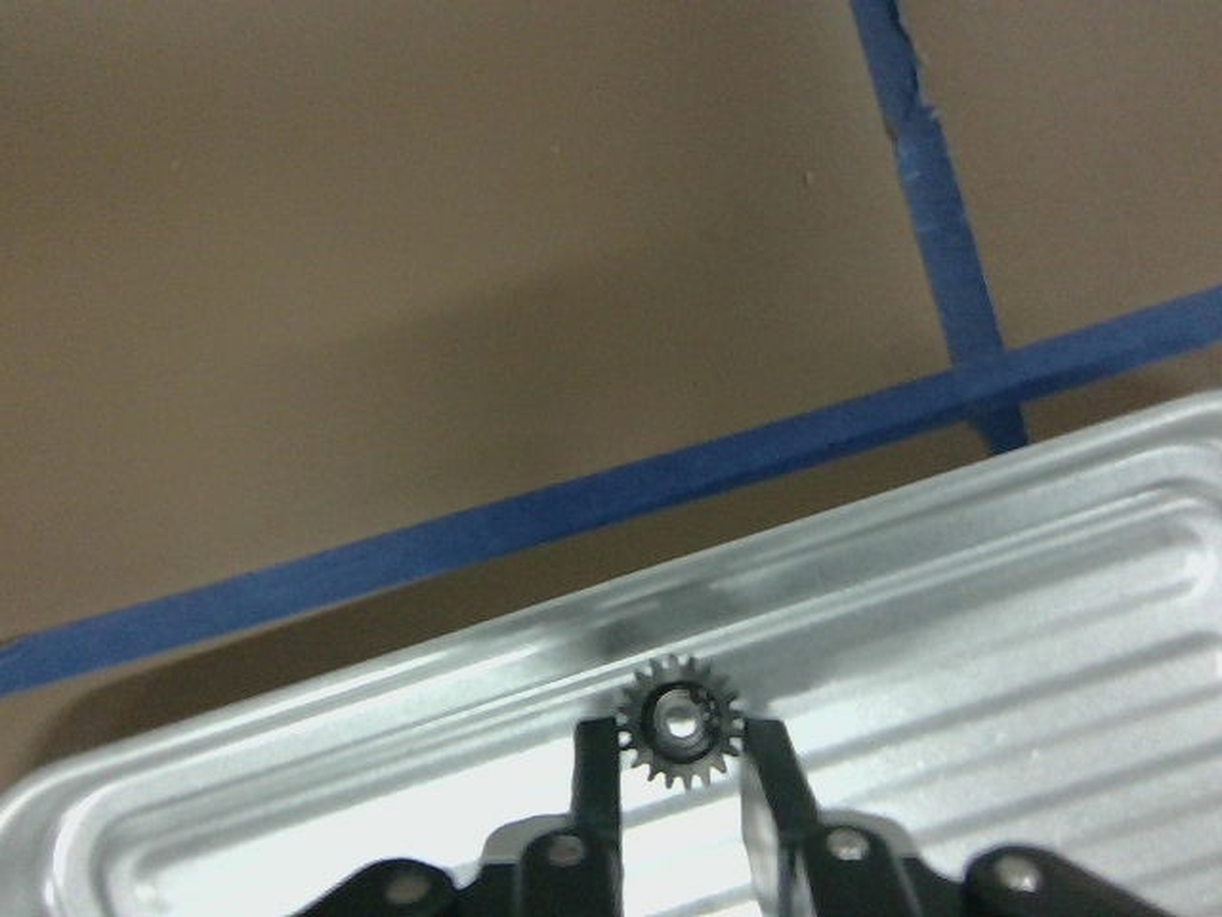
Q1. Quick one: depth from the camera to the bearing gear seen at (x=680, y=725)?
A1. ~6.2 inches.

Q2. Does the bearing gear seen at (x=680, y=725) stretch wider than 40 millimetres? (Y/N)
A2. N.

